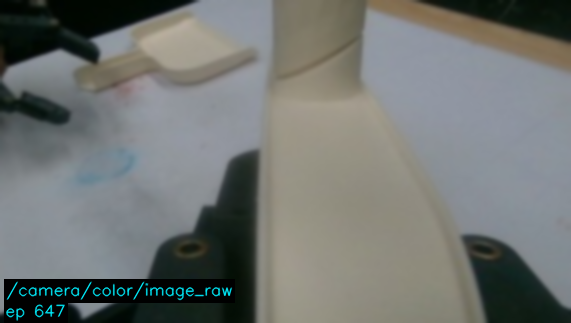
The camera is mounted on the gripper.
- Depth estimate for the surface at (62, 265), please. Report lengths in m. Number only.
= 0.274
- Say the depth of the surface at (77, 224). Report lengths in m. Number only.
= 0.303
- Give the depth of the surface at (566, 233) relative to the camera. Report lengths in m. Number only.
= 0.255
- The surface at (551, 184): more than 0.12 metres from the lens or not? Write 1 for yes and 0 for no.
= 1
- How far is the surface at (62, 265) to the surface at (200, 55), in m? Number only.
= 0.303
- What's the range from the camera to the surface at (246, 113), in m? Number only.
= 0.394
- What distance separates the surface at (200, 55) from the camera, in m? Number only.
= 0.497
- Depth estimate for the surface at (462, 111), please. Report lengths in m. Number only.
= 0.362
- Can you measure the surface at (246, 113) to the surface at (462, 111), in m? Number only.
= 0.196
